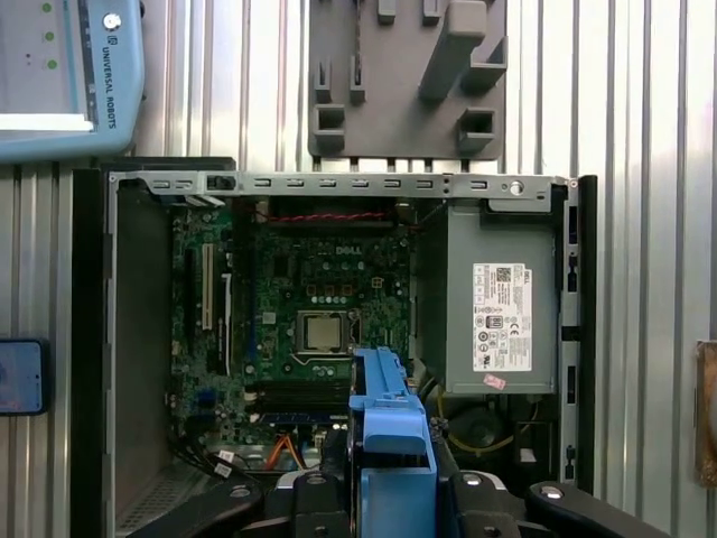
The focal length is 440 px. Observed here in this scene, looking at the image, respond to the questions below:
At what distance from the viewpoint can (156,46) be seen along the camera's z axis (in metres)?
0.469

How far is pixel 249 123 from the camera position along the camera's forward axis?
470 mm

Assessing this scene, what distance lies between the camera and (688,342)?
479 mm

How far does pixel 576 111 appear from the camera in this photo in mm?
478

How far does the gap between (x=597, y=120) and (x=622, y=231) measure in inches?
4.87

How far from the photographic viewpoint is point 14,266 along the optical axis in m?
0.466

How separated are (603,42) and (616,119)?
8.6 cm

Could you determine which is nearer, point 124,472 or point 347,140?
point 124,472

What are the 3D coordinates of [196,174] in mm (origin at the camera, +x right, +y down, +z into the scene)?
(-110, -68, 299)

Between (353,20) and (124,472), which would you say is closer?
(124,472)

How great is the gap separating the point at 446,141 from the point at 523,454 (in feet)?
1.019

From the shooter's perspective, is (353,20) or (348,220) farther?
(353,20)

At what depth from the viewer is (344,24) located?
0.463m

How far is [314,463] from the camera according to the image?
42.4cm

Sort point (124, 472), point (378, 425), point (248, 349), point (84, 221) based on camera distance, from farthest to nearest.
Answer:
point (248, 349), point (124, 472), point (84, 221), point (378, 425)

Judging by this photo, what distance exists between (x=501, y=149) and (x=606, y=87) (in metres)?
0.137

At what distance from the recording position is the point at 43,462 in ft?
1.533

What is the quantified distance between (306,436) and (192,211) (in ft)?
0.839

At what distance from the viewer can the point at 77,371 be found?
11.67 inches

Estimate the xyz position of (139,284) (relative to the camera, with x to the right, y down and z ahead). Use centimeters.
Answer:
(-17.8, 0.8, 35.8)

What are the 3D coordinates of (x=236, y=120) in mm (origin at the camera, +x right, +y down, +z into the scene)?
(-129, -164, 470)

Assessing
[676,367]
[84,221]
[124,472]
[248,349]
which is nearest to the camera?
[84,221]

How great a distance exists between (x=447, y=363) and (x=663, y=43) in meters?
0.448
